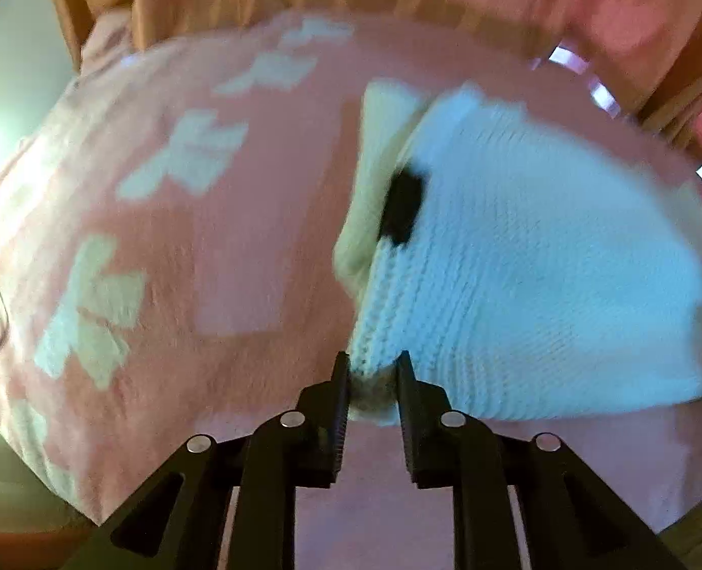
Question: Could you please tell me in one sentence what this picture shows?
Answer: A black two-fingered gripper is at the edge of a pale knitted item lying on pink fabric with a light bow pattern.

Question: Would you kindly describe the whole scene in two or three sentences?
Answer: A pale, ribbed knit item with a small black patch lies folded on a pink cloth decorated with light bow shapes. The two dark jaws of a gripper reach in from the bottom and meet the corner of the knit. Orange-brown and pink material can be seen around the top edge, and parts of the image are blurry.

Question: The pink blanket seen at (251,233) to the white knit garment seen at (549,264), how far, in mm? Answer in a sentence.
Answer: The direct distance between the pink blanket seen at (251,233) and the white knit garment seen at (549,264) works out to 189 mm.

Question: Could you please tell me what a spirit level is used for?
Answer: It is used to check whether a surface is perfectly horizontal or vertical.

